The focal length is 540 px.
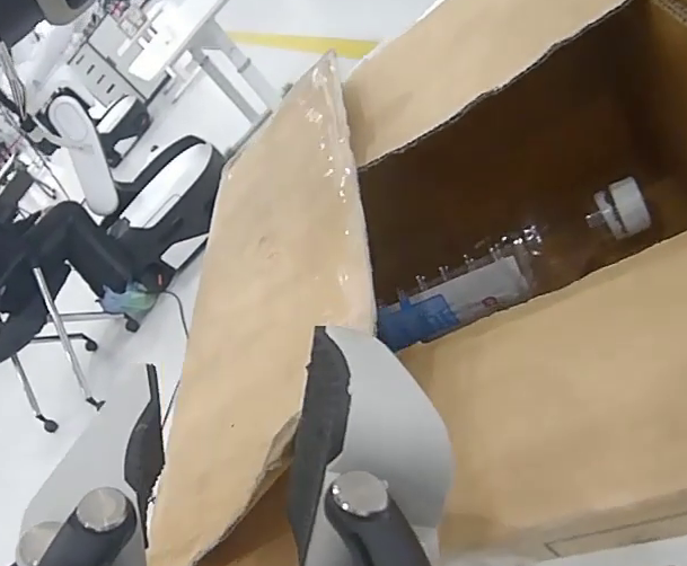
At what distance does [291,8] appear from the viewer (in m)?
3.825

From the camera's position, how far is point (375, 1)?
2.857m

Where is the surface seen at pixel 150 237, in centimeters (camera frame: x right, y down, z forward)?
(-81.1, -19.2, 221.5)

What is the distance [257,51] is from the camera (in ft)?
12.323

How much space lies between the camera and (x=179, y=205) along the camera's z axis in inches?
87.05

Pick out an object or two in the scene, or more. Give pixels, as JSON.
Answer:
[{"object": "white cap", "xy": [630, 206]}]

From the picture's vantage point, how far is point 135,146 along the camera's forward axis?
14.994ft

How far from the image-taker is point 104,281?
7.206 feet

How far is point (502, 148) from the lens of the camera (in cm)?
34.8

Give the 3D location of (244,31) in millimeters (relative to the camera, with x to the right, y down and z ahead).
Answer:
(-773, -1874, 4320)

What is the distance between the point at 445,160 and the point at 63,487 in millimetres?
301

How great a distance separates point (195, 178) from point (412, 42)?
202.7cm

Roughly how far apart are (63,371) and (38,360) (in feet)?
1.356

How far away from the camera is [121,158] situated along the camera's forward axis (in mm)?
4631
